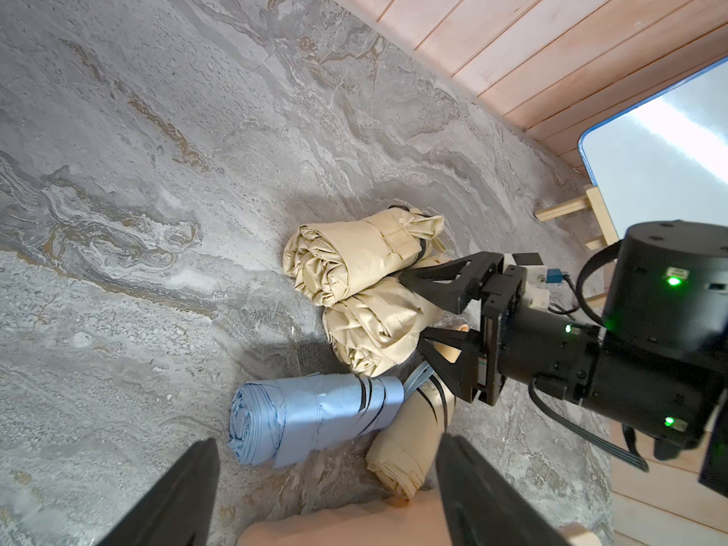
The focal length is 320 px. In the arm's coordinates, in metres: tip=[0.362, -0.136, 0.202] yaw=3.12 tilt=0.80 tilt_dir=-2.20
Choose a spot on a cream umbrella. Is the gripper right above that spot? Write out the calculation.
Cream umbrella: pixel (374, 319)
Going straight down, the gripper lands at: (210, 372)
Gap right in the picture ≈ 0.116 m
Gap up in the picture ≈ 0.039 m
Picture right, in the arm's axes = (cos(yaw), sin(yaw)) = (cos(3.12), sin(3.12)) = (-1.000, 0.022)
Picture up, in the arm's axes = (-sin(yaw), cos(yaw)) = (-0.022, -1.000)
Move = gap right · picture right + gap up · picture up = 0.116 · (-1.000, 0.022) + 0.039 · (-0.022, -1.000) = (-0.117, -0.036) m
Goal = tip + move = (0.362, -0.136) + (-0.117, -0.036) = (0.245, -0.172) m
Length of the move = √((-0.117)² + (-0.036)²) = 0.122 m
Lined up (within 0.02 m)? 0.122 ≥ 0.02, so no
